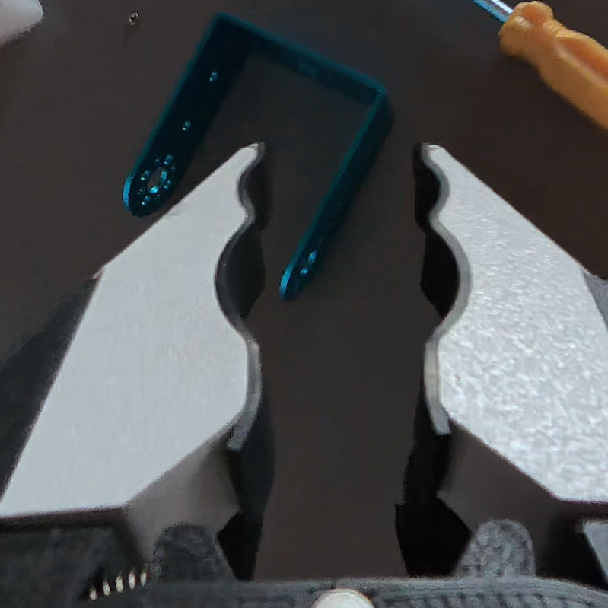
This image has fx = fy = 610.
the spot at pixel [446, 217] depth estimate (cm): 10.4
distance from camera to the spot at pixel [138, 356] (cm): 8.5
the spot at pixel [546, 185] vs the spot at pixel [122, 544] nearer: spot at pixel [122, 544]
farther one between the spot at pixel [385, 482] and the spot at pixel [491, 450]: spot at pixel [385, 482]
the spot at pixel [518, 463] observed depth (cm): 6.9
